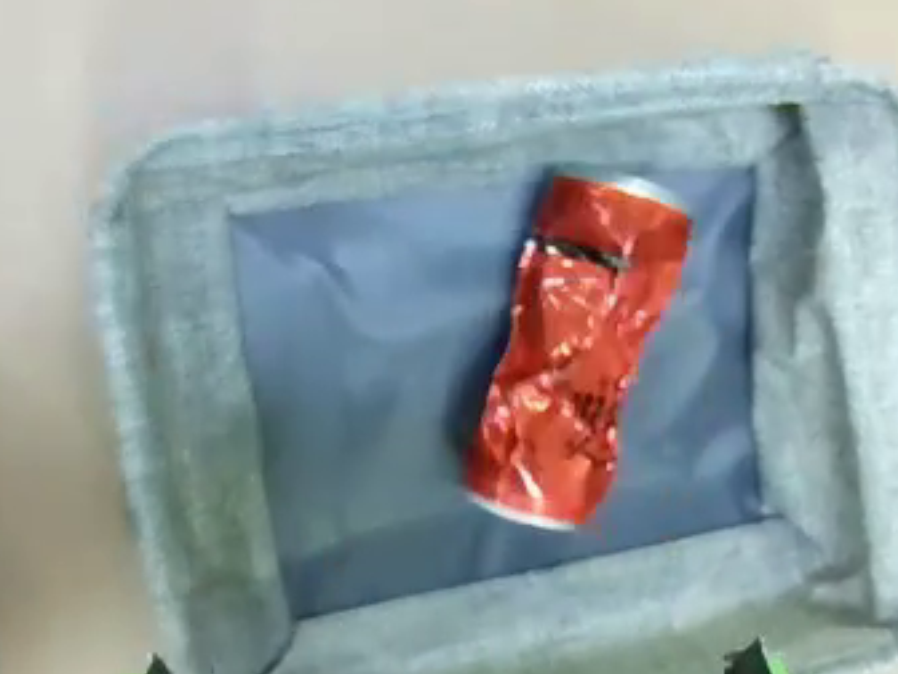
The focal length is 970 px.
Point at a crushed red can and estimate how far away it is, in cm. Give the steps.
Pixel: (570, 349)
Edge pixels: (515, 521), (628, 184)
Apparent size = √((628 - 515)² + (521 - 184)²) = 355 px
Actual size ≈ 12.3 cm
Distance = focal length · actual size / apparent size = 970 · 12.3 / 355 = 33.6 cm
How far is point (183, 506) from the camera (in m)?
0.339
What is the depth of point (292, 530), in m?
0.363
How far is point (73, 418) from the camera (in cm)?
34.3
